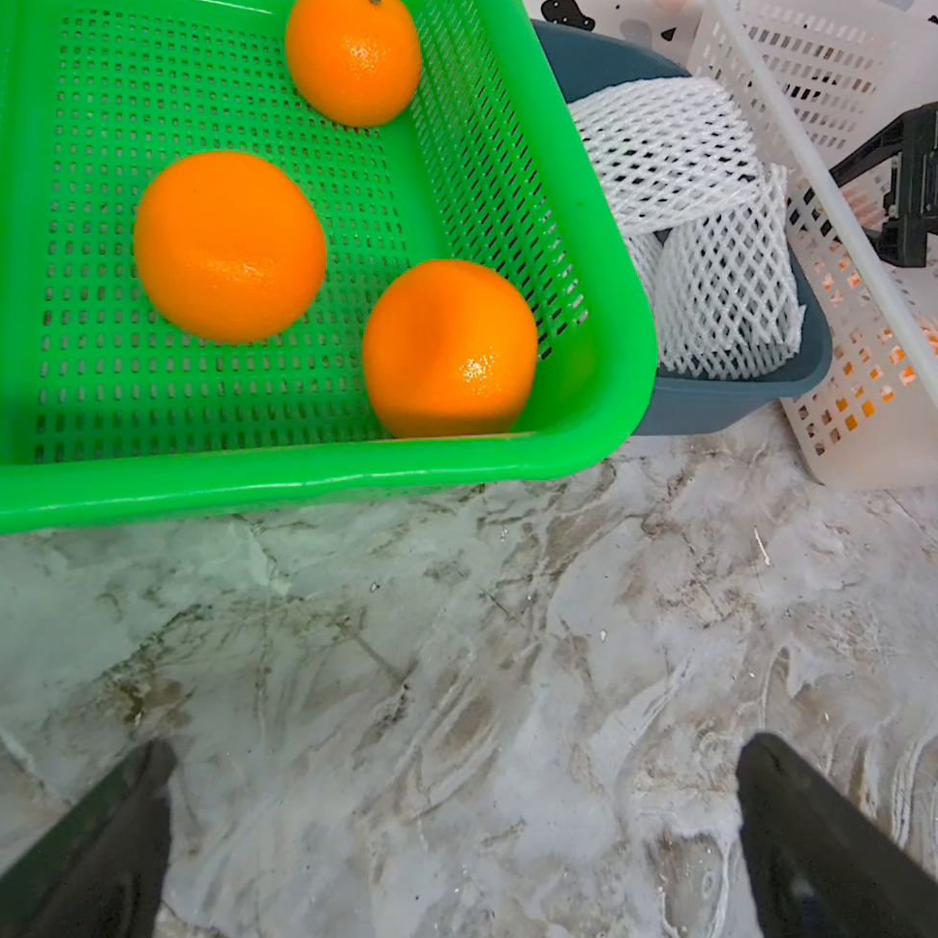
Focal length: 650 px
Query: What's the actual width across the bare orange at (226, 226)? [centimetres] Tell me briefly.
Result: roughly 7.1 centimeters
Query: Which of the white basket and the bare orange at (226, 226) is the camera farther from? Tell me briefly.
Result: The farther one is the white basket.
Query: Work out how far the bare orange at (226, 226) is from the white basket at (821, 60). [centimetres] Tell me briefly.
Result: Approximately 46.0 centimeters.
